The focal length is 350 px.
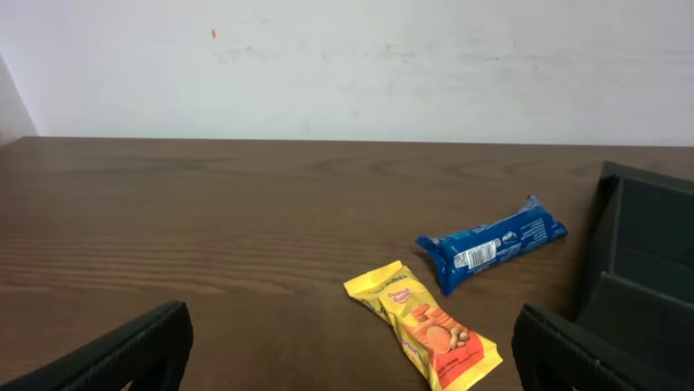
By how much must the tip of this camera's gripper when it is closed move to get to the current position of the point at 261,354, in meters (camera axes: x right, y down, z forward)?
(-0.063, 0.082, 0.162)

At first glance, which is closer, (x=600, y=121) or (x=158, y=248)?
(x=158, y=248)

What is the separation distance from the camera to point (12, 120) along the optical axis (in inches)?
22.56

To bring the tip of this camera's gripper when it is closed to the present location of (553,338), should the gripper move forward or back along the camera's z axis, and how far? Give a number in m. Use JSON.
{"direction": "back", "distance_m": 0.018}

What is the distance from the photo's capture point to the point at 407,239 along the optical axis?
0.38 meters

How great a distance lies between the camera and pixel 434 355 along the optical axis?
230 mm

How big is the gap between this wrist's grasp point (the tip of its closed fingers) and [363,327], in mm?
198

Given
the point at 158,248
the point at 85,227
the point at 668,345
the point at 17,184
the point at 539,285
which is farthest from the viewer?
the point at 17,184

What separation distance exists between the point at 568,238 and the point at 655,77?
1.229 ft

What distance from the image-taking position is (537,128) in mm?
595

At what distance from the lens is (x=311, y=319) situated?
11.21 inches

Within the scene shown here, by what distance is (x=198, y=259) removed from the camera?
1.127 feet

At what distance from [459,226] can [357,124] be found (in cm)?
27.2

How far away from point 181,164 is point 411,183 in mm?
333

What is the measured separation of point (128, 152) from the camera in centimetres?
54.6

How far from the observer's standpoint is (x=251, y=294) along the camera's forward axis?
0.31 metres

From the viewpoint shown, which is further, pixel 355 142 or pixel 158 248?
pixel 355 142

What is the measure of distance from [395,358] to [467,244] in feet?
0.39

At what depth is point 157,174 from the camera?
0.49 m

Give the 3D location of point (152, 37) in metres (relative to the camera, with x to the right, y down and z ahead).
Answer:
(-0.295, -0.238, 0.523)

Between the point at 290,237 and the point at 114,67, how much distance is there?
426 millimetres

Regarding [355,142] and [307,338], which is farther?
[355,142]

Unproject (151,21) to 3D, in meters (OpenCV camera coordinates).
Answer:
(-0.291, -0.257, 0.512)

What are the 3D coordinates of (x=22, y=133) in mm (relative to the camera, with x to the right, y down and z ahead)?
(-552, -107, 588)

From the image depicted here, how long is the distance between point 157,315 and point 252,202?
358 millimetres

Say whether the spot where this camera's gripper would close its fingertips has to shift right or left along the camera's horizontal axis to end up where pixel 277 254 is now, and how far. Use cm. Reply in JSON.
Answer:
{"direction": "left", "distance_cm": 7.1}

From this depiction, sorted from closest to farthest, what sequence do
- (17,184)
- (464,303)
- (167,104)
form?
(464,303) < (17,184) < (167,104)
